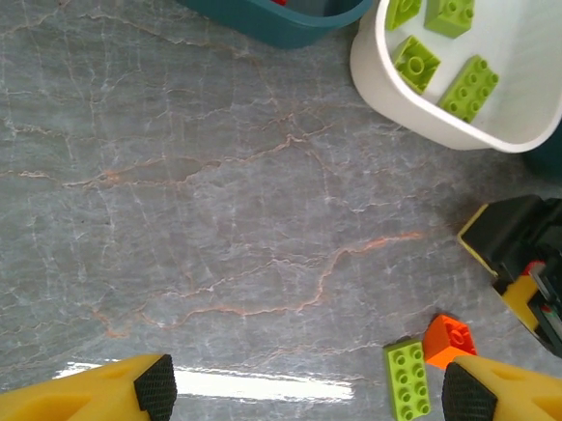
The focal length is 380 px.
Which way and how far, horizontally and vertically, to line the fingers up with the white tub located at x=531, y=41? right 19.2 centimeters; up 8.0 centimeters
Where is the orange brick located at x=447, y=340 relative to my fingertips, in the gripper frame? right 11.0 centimeters; down 13.6 centimeters; forward 16.6 centimeters
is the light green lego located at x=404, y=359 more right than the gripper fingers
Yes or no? yes
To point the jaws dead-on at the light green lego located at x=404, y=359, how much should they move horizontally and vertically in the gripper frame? right 7.7 centimeters; down 15.4 centimeters
